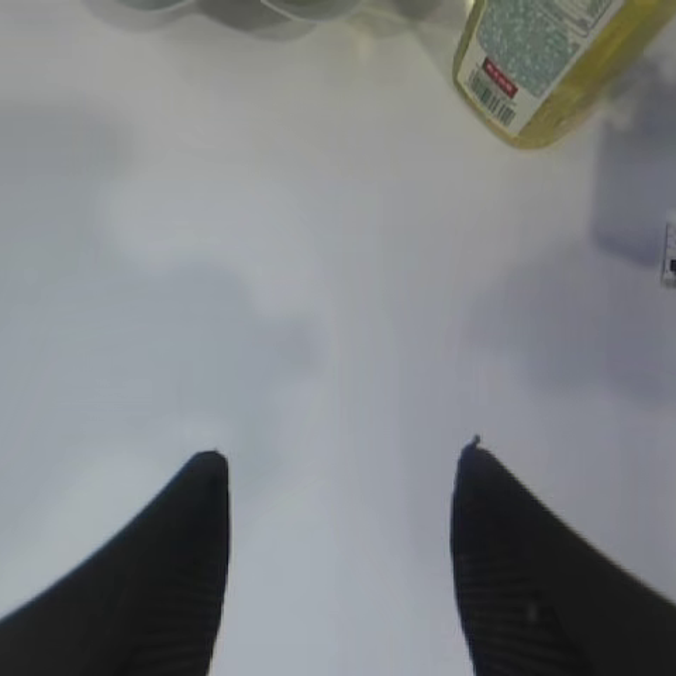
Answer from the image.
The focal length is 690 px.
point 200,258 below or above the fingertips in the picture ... above
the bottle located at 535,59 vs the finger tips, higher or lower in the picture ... higher
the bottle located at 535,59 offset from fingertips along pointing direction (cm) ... 16.2
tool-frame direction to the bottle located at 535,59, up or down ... up
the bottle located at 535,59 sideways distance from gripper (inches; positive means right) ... 2.8
